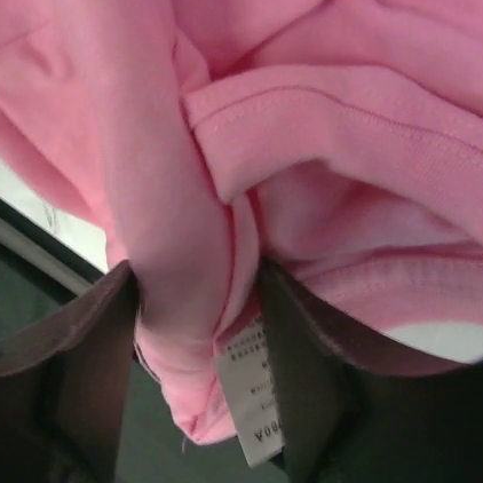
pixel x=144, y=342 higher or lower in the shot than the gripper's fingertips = lower
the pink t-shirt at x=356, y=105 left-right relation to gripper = right
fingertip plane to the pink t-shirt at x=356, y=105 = 0.8 centimeters
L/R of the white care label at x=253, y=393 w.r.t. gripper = right
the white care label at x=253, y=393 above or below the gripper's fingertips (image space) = below
